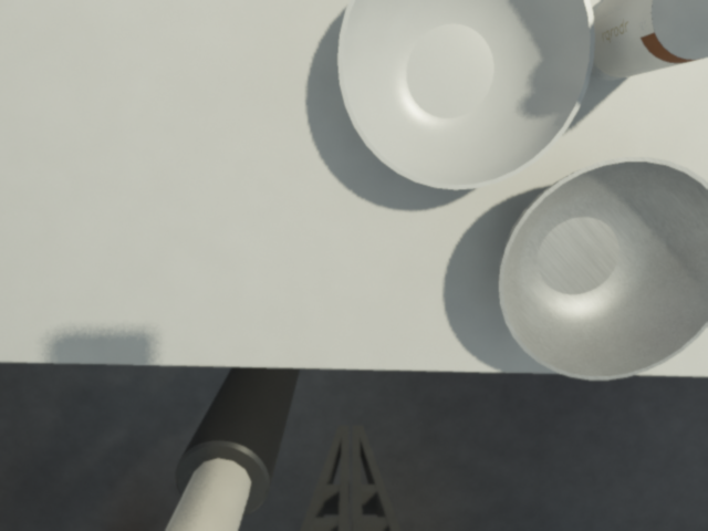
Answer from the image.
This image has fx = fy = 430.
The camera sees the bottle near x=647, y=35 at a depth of 9.7 inches.
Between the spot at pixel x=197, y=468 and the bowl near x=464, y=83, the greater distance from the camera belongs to the spot at pixel x=197, y=468.
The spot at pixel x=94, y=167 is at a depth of 13.6 inches.
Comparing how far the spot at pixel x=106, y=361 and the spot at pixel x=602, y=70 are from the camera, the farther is the spot at pixel x=106, y=361.
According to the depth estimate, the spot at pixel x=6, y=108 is 13.1 inches from the camera.
